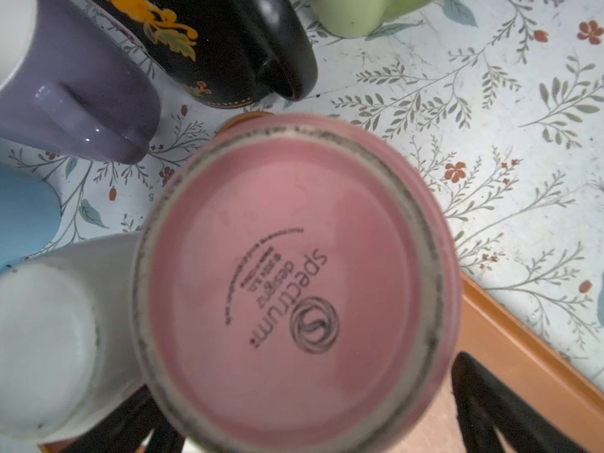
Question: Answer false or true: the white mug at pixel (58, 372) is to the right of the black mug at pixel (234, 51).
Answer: false

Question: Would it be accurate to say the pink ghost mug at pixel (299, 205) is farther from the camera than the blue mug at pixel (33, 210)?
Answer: no

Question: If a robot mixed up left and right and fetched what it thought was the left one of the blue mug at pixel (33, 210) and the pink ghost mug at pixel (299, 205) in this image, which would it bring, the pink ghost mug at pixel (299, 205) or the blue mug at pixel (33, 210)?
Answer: the pink ghost mug

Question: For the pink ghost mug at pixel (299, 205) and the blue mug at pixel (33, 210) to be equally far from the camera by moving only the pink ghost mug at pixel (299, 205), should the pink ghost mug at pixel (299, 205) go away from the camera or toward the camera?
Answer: away from the camera

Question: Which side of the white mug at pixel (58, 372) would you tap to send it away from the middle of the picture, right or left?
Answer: right

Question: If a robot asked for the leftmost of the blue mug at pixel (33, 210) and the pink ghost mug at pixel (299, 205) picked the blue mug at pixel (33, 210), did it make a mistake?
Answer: no

